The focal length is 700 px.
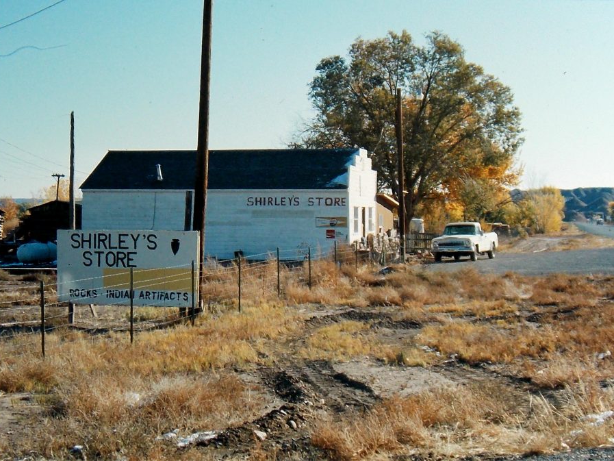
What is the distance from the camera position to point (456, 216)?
63960 mm

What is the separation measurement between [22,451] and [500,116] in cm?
4759

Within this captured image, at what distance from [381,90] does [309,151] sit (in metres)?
18.0

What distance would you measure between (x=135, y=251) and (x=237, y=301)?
132 inches

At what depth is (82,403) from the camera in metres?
8.05

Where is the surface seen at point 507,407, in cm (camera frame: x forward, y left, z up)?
(826, -238, -211)

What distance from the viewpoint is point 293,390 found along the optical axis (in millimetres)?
9262

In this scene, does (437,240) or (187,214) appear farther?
(437,240)

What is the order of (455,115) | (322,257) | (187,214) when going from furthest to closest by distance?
(455,115) → (322,257) → (187,214)

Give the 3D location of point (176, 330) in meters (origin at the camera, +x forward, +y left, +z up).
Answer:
(13.50, 2.50, -1.92)

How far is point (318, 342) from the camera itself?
12.6 meters

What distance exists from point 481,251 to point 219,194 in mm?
14051

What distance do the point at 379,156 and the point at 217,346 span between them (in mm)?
40598

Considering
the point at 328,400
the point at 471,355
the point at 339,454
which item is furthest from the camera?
the point at 471,355

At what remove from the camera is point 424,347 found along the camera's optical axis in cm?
1247

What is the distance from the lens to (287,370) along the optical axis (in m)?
10.6

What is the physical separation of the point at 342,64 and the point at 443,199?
1357 cm

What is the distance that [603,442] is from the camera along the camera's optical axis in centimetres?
639

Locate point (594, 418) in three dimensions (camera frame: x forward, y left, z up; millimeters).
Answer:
(7250, -3003, -1966)

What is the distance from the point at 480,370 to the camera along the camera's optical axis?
10550 mm

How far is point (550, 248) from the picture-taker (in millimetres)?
45855

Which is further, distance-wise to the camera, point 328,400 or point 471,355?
point 471,355

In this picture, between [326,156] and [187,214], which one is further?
[326,156]
